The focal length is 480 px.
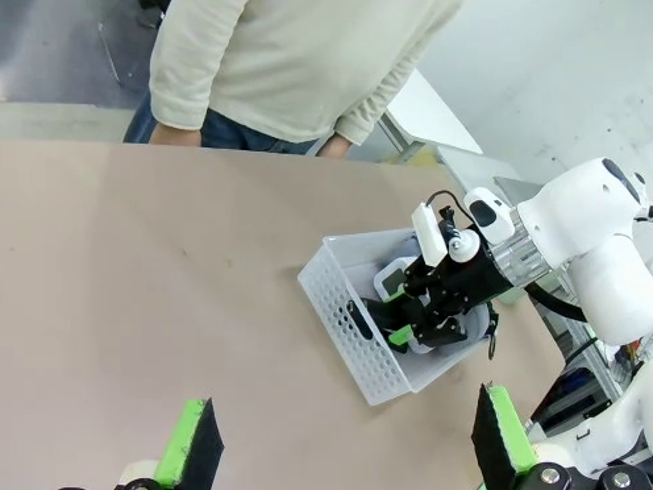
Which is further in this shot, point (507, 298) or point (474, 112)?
point (474, 112)

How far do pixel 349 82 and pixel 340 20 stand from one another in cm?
12.2

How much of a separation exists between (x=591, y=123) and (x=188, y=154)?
296.4 cm

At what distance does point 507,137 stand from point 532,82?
43.8cm

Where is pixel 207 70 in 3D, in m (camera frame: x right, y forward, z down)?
(-0.157, 0.593, -0.233)

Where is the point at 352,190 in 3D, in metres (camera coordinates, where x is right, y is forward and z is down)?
(0.046, 0.848, -0.098)

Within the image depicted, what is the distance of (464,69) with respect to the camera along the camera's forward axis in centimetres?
269.2

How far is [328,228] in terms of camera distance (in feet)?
2.391

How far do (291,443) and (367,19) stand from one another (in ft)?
1.885

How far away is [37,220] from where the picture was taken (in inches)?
16.41

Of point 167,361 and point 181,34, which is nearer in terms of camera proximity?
point 167,361

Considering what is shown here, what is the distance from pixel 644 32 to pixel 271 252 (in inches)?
119.99

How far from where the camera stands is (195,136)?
26.02 inches

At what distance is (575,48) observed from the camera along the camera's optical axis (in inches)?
105.82

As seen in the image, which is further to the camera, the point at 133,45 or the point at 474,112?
the point at 474,112

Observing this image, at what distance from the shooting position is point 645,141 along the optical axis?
2552 mm

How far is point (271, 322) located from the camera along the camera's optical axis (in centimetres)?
54.4

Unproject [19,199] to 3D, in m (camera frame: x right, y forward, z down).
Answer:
(-0.311, 0.413, -0.048)

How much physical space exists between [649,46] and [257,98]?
2911 millimetres

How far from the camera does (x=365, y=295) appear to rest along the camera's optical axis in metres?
0.686

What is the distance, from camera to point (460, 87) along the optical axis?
283.9 cm

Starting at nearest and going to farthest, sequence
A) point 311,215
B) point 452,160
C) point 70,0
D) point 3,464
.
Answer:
point 3,464 → point 311,215 → point 452,160 → point 70,0

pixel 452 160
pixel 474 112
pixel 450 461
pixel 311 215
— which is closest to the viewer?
pixel 450 461
